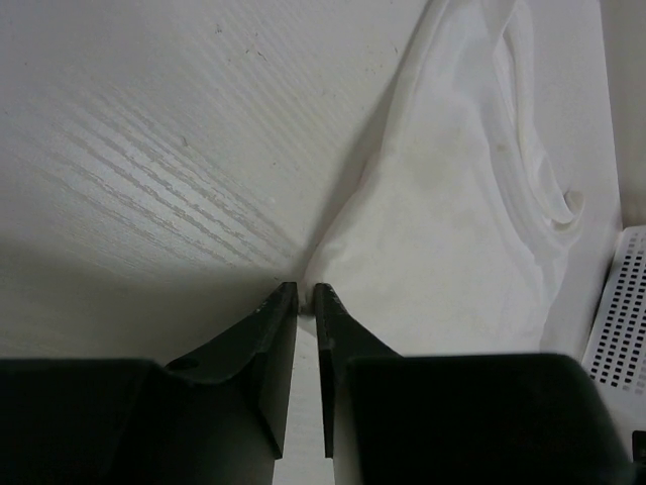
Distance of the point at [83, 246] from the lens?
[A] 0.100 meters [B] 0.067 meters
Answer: A
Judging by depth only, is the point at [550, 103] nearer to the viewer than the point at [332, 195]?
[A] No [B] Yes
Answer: A
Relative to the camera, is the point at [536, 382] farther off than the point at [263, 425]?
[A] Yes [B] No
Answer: B
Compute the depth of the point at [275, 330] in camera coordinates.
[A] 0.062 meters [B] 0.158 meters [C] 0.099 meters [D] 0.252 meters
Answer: C
